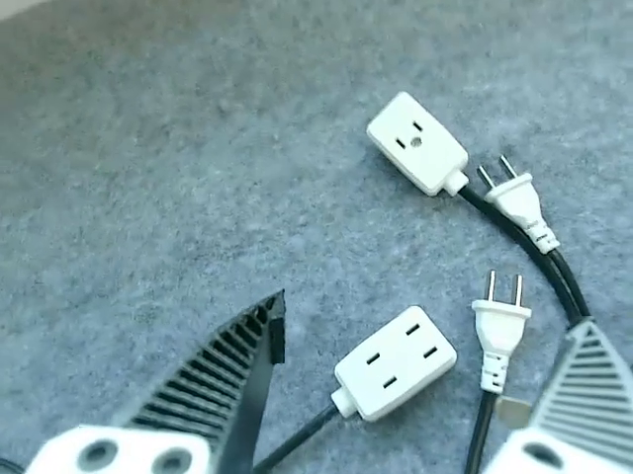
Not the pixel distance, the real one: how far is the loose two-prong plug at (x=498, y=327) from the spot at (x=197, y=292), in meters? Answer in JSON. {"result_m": 0.146}
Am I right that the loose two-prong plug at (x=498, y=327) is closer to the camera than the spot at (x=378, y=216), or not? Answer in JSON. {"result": true}
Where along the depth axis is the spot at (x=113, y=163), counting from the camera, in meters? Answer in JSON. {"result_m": 0.274}
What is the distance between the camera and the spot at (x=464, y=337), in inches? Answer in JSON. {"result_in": 7.6}
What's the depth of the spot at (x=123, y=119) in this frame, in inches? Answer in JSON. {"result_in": 11.1}
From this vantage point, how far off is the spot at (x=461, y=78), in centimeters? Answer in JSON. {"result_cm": 23.1}
